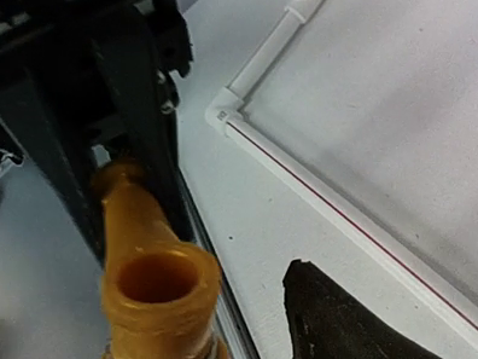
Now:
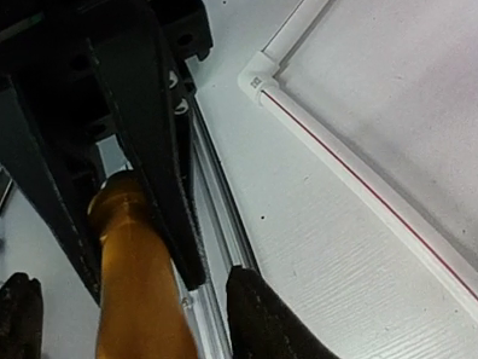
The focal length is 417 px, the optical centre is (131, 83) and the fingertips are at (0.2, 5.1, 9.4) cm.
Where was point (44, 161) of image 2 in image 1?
[56, 140]
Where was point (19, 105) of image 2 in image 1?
[36, 93]
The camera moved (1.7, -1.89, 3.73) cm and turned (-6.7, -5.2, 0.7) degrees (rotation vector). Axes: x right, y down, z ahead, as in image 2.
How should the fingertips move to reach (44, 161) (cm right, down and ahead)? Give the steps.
Same point in image 1: (56, 140)
Lens distortion: small
Corrected for the turn = (56, 140) rotated by (6.7, 5.2, -0.7) degrees = (95, 91)
Parallax in y = 91 - 161 = -70 px
Pixels from centre = 91 - 83 = 8 px
Depth = (focal length × move down - pixels from centre × move ahead) / parallax = (417 × (-1.89) - 8 × 3.73) / (-70) = (-788.13 - 29.84) / (-70) = -817.97 / (-70) = 11.7 cm
Right of the camera = (x - centre x) × depth / focal length = (44 - 131) × 11.7 / 417 = -2.4 cm
Down from the camera = (y - centre y) × depth / focal length = (161 - 83) × 11.7 / 417 = 2.2 cm
From the fingertips = (right, down, depth) - fingertips = (-2.4, 2.2, 11.7) - (0.2, 5.1, 9.4) = (-2.6, -2.9, 2.3) cm
Between the fingers? no
